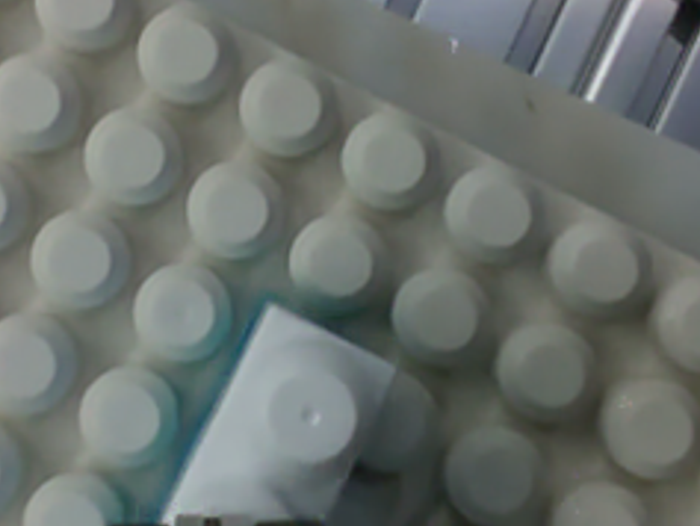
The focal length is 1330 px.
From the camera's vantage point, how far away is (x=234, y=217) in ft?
1.173

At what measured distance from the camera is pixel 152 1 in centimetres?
36.6

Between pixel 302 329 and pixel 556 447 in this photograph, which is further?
pixel 556 447

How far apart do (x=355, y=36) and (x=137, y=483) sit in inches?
5.73

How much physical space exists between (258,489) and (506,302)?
4.76 inches

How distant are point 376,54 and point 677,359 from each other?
0.401 feet

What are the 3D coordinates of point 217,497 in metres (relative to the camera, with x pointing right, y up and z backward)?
(-0.027, -0.048, -0.276)

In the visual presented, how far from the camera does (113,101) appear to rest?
36.1cm

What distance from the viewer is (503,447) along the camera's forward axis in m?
0.371

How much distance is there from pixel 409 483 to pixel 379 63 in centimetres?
12.3

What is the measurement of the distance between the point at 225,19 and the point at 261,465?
5.70 inches

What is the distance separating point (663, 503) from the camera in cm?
38.1

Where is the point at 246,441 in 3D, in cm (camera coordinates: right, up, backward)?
(-2.1, -3.6, -27.3)

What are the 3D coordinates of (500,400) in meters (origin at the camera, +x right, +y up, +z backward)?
(0.041, -0.038, -0.375)

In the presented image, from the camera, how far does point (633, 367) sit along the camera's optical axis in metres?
0.378

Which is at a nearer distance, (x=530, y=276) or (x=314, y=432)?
(x=314, y=432)

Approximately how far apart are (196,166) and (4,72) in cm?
5.8

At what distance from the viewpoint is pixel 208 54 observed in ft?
1.167

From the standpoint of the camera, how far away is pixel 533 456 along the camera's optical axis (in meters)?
0.372

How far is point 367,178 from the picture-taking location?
361mm
